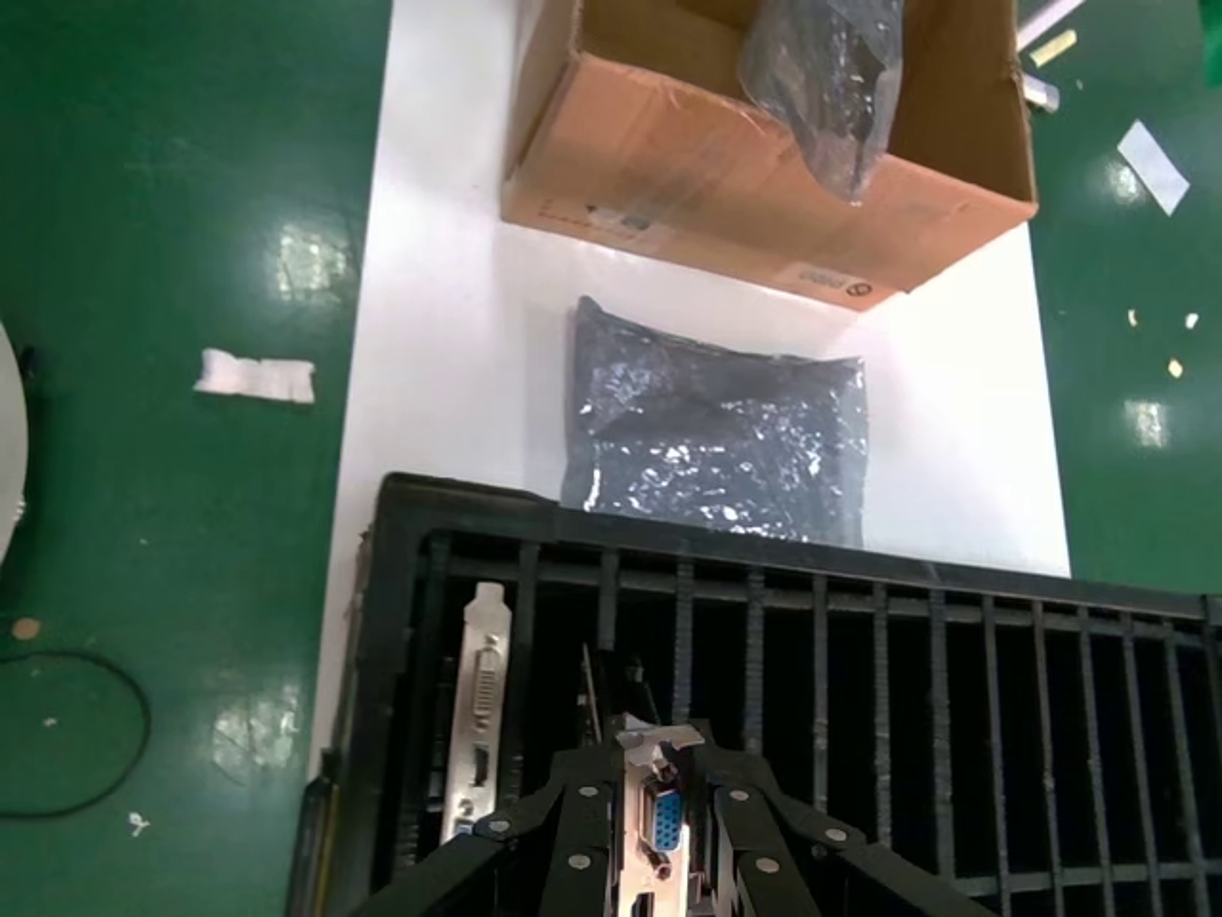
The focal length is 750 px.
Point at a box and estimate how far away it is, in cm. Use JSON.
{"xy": [642, 153], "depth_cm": 42.8}
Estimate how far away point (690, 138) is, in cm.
41.4
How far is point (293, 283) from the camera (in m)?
1.091
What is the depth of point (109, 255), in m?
1.000
